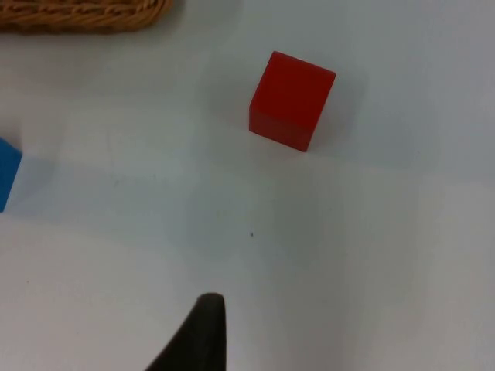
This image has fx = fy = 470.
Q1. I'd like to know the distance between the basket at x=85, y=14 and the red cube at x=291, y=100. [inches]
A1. Approximately 6.2in

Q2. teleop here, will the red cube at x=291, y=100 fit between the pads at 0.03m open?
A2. No

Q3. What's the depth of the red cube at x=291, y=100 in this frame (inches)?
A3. Approximately 13.0in

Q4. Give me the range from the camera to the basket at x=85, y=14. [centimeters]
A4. Approximately 33.6cm

